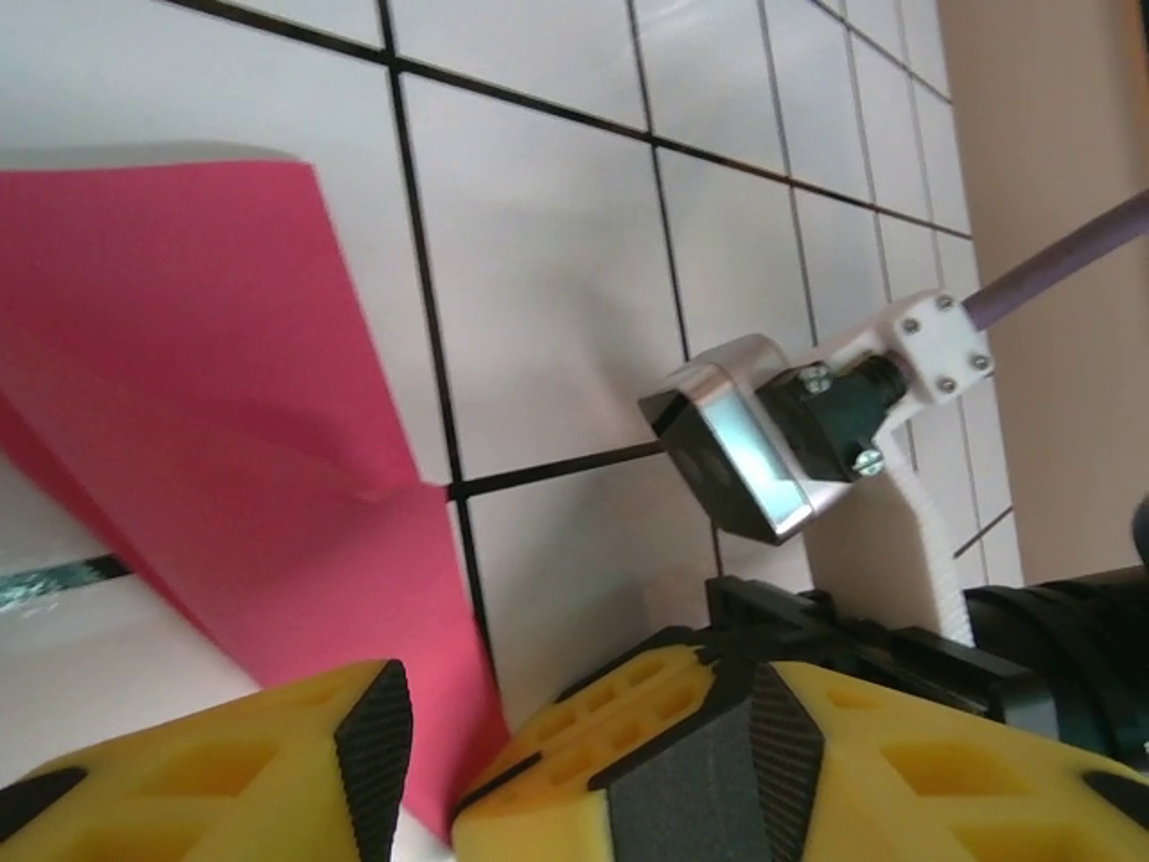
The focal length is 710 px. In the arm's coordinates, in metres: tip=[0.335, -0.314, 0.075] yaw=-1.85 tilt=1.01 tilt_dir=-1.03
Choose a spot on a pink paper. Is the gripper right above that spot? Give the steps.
Pink paper: at (192, 387)
Spot straight below the gripper: (334, 657)
Gap right in the image ≈ -0.031 m
Gap up in the image ≈ 0.047 m
Image right, in the arm's axes = (cos(yaw), sin(yaw)) = (cos(-1.85), sin(-1.85)) = (-0.276, -0.961)
Image up, in the arm's axes = (-sin(yaw), cos(yaw)) = (0.961, -0.276)
Move = gap right · image right + gap up · image up = -0.031 · (-0.276, -0.961) + 0.047 · (0.961, -0.276) = (0.054, 0.017) m
Goal = tip + move = (0.335, -0.314) + (0.054, 0.017) = (0.389, -0.297) m
Length of the move = √(0.054² + 0.017²) = 0.057 m
Lined up (within 0.02 m)? 0.057 ≥ 0.02, so no
